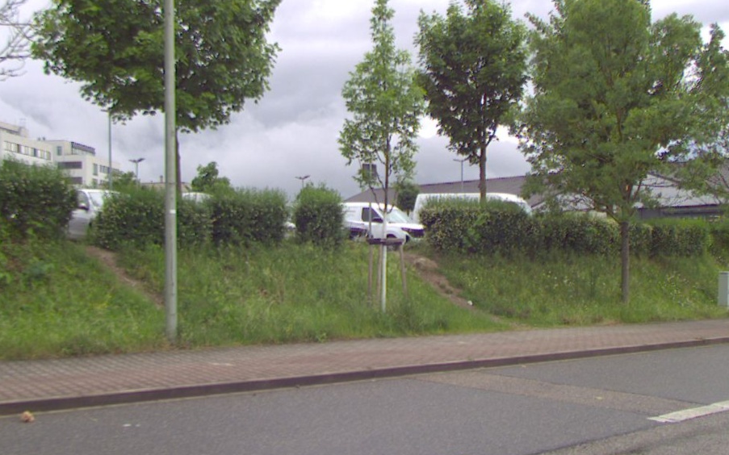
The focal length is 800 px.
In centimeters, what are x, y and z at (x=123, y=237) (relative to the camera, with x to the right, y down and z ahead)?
(-491, 20, 1624)

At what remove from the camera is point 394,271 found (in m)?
19.2

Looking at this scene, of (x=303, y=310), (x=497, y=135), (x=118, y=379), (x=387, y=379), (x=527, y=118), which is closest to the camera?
(x=118, y=379)

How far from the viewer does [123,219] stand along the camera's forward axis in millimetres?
16190

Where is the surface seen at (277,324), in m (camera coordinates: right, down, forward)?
(-1.49, 1.61, 13.65)

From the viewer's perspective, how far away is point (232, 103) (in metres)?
19.3

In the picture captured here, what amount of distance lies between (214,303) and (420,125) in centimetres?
578

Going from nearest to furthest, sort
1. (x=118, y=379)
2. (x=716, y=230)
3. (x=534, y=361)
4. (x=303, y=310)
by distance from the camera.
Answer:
(x=118, y=379) < (x=534, y=361) < (x=303, y=310) < (x=716, y=230)

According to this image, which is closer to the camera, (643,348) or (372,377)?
(372,377)

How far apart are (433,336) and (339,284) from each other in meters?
3.72

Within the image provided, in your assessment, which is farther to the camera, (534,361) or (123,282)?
(123,282)

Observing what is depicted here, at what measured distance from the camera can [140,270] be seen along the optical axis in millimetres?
15520

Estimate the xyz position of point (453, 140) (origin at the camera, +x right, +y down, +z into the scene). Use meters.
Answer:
(2.86, -2.68, 26.06)

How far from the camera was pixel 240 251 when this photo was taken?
704 inches

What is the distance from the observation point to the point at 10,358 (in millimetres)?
10383

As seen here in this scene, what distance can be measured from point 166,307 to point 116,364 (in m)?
1.82

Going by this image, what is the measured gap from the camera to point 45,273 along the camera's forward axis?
13885 millimetres

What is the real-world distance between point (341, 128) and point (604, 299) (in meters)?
10.3

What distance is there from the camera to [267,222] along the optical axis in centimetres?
1856

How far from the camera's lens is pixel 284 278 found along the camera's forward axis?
682 inches

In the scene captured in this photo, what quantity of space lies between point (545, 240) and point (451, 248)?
489 centimetres

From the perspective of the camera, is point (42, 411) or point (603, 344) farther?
point (603, 344)

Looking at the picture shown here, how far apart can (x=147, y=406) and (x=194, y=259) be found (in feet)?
27.8
